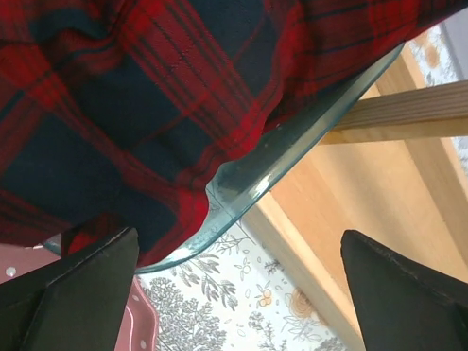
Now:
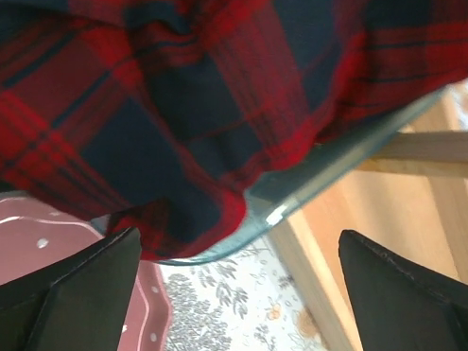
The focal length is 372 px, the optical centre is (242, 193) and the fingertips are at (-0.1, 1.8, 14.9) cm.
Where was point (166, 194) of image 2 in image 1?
[109, 209]
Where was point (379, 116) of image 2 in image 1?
[333, 87]
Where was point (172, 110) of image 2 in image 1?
[106, 118]
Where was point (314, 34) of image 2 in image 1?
[239, 15]
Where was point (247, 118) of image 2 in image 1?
[186, 114]
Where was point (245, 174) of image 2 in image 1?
[201, 169]
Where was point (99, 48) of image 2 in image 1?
[11, 68]
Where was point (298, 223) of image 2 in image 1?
[269, 207]
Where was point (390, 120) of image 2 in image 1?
[347, 89]
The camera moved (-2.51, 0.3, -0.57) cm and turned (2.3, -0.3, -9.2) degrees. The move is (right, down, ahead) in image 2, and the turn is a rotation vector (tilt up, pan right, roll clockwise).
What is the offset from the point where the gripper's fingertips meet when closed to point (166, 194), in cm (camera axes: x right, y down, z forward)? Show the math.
Match in image 1: (109, 209)
Lens distortion: small
With the camera's turn undone = (109, 209) rotated by (-2.3, 0.3, 9.2) degrees = (109, 203)
Shift in x = 109 - 166 = -57 px
Pixels from centre = 109 - 242 = -133 px
Depth = (focal length × move right - pixels from centre × move ahead) / shift = (372 × (-2.51) - (-133) × (-0.57)) / (-57) = (-933.72 - 75.81) / (-57) = -1009.53 / (-57) = 17.7 cm
Right of the camera = (x - centre x) × depth / focal length = (166 - 242) × 17.7 / 372 = -3.6 cm
Down from the camera = (y - centre y) × depth / focal length = (194 - 193) × 17.7 / 372 = 0.0 cm
From the fingertips = (right, down, depth) - fingertips = (-3.6, 0.0, 17.7) - (-0.1, 1.8, 14.9) = (-3.5, -1.8, 2.8) cm
Between the fingers? no
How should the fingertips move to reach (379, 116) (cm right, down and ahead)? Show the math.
Match in image 1: (333, 87)
Lens distortion: small
With the camera's turn undone = (333, 87) rotated by (-2.3, 0.3, 9.2) degrees = (349, 119)
Shift in x = 349 - 379 = -30 px
Pixels from centre = 349 - 242 = 107 px
Depth = (focal length × move right - pixels from centre × move ahead) / shift = (372 × (-2.51) - 107 × (-0.57)) / (-30) = (-933.72 - (-60.99)) / (-30) = -872.73 / (-30) = 29.1 cm
Right of the camera = (x - centre x) × depth / focal length = (379 - 242) × 29.1 / 372 = 10.7 cm
Down from the camera = (y - centre y) × depth / focal length = (116 - 193) × 29.1 / 372 = -6.0 cm
From the fingertips = (right, down, depth) - fingertips = (10.7, -6.0, 29.1) - (-0.1, 1.8, 14.9) = (10.8, -7.8, 14.2) cm
Between the fingers? no
